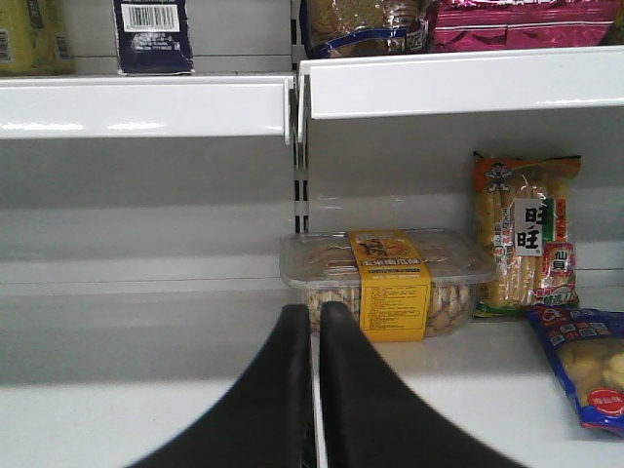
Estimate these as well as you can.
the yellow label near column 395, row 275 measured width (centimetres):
7.1
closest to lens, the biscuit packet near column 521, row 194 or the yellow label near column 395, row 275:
yellow label
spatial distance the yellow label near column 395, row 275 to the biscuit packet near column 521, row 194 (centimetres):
20.7
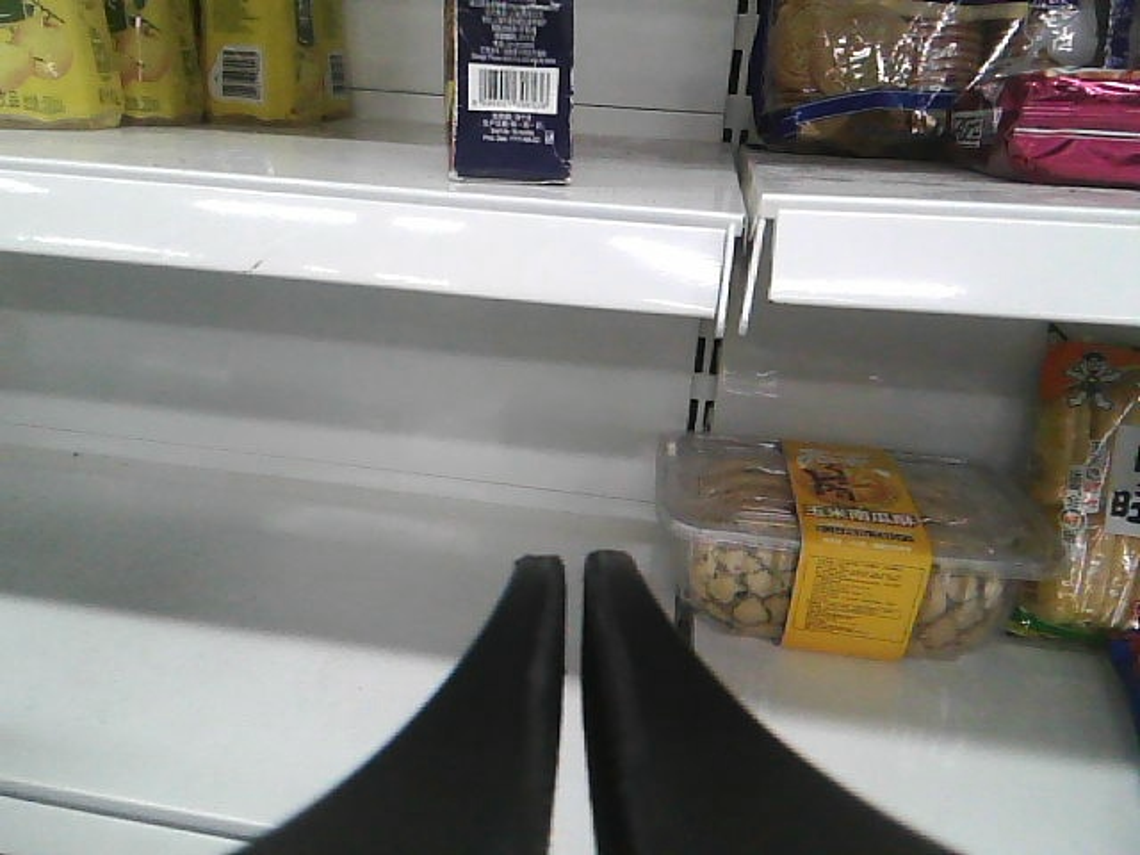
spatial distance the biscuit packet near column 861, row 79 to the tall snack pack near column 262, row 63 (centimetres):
33.2
